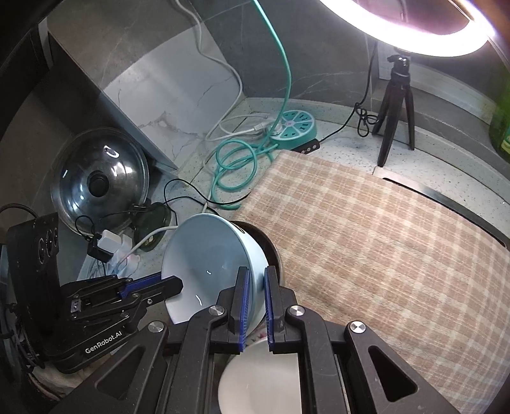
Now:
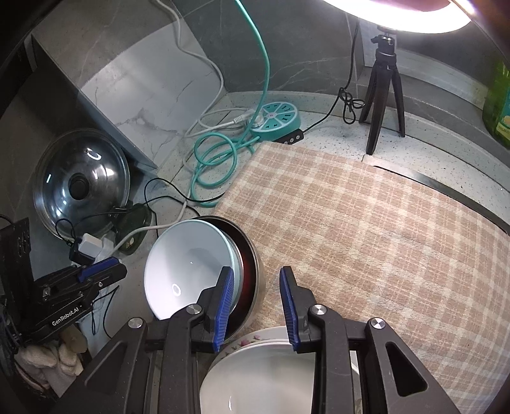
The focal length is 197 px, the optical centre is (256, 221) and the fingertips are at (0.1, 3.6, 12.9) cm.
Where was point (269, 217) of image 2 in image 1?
[287, 223]
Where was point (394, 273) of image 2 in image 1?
[396, 278]
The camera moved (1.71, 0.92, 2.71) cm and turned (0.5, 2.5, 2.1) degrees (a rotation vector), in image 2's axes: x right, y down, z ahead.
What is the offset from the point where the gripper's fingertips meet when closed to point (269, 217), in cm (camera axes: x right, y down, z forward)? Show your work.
In image 1: (287, 223)
Lens distortion: small
With the camera's turn undone = (287, 223) rotated by (-0.5, -2.5, -2.1) degrees = (278, 224)
Disparity in x = 278 − 269 = 9 px, too small to triangulate
Depth by eye ≈ 26.9 cm
Right of the camera = (x − centre x) × depth / focal length = (269 − 256) × 26.9 / 197 = 1.8 cm
Down from the camera = (y − centre y) × depth / focal length = (217 − 221) × 26.9 / 197 = -0.5 cm
Offset = (right, down, depth) − fingertips = (1.8, -0.5, 26.9) − (0.1, 3.6, 12.9) = (1.7, -4.1, 14.0) cm
Would closing now pinch that exact spot? no
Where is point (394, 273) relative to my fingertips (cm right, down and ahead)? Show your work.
In image 1: (396, 278)
Lens distortion: too large to triangulate
Depth by eye ≈ 18.0 cm
Right of the camera ≈ 15.9 cm
Down from the camera ≈ 6.0 cm
Offset = (right, down, depth) − fingertips = (15.9, 6.0, 18.0) − (0.1, 3.6, 12.9) = (15.8, 2.4, 5.1) cm
Would closing now pinch that exact spot? no
